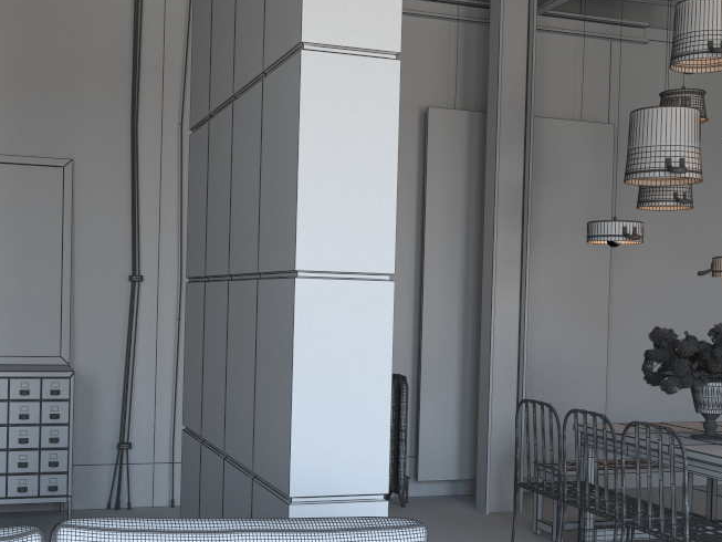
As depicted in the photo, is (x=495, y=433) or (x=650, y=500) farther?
(x=495, y=433)

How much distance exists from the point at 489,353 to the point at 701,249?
2.62 meters

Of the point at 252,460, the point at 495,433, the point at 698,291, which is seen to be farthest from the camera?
the point at 698,291

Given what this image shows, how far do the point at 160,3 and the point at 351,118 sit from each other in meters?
3.89

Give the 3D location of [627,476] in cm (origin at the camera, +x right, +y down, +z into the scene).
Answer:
(223, 173, 834)

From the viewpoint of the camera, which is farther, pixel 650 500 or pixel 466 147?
pixel 466 147

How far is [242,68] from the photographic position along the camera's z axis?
4347mm

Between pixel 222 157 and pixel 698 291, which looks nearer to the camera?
pixel 222 157

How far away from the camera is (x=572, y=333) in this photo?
7972mm

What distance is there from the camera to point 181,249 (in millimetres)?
6948

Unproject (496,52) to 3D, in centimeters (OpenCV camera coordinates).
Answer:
(97, -157, 721)

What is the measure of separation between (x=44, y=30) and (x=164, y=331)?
224 centimetres

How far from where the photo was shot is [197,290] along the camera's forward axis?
5.12 metres

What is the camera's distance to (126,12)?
22.6 ft

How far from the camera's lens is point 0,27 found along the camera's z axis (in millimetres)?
6587

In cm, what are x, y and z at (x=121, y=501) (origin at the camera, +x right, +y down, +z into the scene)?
(-170, 164, 681)

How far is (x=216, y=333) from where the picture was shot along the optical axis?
4677 mm

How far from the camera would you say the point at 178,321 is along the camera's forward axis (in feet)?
22.7

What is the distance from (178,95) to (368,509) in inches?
167

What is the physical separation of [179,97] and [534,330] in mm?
3275

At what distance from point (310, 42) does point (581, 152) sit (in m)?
4.86

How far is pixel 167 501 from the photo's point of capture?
6.93m

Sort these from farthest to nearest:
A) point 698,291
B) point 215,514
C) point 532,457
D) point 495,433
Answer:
point 698,291, point 532,457, point 495,433, point 215,514
